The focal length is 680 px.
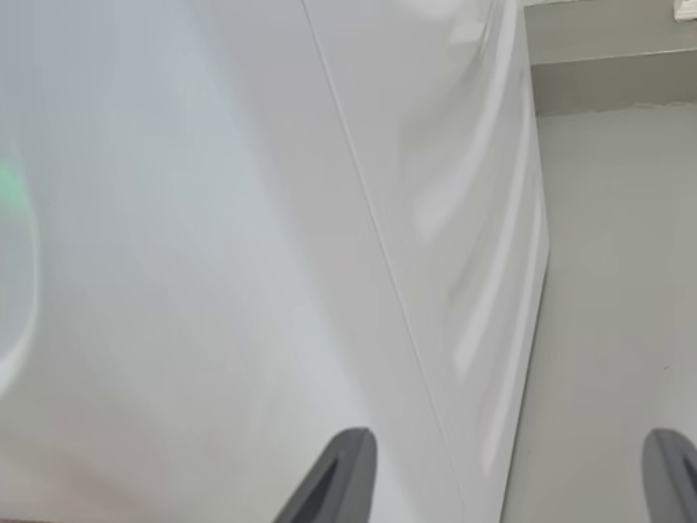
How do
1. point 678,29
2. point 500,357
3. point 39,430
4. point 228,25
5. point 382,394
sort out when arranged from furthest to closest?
point 678,29
point 500,357
point 39,430
point 382,394
point 228,25

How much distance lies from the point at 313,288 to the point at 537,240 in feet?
1.476

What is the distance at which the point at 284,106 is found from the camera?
0.209m

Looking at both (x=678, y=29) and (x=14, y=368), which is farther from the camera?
(x=678, y=29)

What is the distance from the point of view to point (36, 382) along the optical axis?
31.0 centimetres

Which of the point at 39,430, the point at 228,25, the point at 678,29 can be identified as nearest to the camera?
the point at 228,25

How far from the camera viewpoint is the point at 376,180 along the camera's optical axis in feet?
0.875

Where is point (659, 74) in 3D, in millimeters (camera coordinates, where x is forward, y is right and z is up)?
(914, 419, 257)

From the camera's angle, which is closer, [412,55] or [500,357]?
[412,55]

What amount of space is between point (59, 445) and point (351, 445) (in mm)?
287

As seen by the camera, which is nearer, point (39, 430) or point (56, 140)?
point (56, 140)

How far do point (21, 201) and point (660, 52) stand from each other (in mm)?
867

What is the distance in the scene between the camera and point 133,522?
38.1cm

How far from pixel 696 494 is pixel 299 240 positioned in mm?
154

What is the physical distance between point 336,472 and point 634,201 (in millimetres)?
750

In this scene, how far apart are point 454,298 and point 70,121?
20.1 cm

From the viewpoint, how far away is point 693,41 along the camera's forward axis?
0.899 m

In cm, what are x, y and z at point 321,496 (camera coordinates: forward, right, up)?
(9.0, -0.4, -3.2)

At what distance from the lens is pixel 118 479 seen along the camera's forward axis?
0.351m

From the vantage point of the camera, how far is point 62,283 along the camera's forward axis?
0.262 meters

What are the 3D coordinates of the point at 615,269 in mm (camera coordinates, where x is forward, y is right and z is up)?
(668, 271, -4)

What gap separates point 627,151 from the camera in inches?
33.68

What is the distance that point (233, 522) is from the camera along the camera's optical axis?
34.9 centimetres
